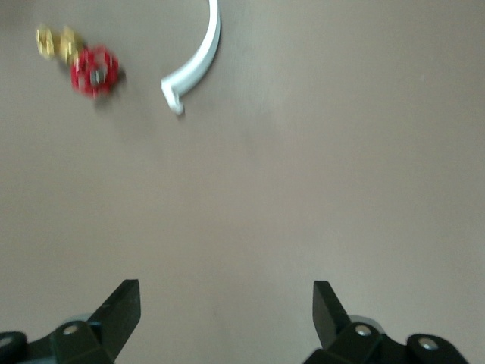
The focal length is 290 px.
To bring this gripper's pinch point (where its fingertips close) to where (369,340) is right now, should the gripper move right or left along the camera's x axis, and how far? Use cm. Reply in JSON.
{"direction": "right", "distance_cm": 5.3}

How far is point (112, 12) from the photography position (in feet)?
1.033

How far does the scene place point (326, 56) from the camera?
30.6cm

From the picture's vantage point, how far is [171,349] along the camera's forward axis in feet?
1.103

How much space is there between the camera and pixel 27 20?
320mm

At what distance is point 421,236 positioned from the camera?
0.314 m

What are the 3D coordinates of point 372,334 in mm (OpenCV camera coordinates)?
(44, 52, 101)

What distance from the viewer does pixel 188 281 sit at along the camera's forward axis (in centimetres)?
33.0

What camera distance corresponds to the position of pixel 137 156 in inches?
12.72

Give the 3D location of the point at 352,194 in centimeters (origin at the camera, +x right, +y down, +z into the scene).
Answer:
(11.6, 1.0, 31.4)

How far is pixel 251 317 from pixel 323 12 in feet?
1.106

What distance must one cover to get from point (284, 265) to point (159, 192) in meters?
0.159

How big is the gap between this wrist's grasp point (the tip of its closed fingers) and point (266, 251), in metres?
0.163

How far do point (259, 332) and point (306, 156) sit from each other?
0.203m

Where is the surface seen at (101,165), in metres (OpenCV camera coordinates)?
(-0.159, -0.022, 0.326)

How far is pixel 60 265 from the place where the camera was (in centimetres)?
33.6

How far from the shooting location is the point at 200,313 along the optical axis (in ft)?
1.087

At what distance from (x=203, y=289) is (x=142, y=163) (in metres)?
0.156

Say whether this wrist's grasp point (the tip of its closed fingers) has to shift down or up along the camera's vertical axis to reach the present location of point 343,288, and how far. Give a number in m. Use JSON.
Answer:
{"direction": "down", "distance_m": 0.050}

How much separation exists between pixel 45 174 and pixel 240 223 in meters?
0.227

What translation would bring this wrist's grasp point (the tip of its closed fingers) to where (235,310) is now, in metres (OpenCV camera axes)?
(0.000, 0.079, 0.165)

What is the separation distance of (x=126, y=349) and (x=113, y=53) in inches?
13.22

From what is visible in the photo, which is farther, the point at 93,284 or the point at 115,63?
the point at 93,284

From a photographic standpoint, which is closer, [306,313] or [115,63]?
[115,63]
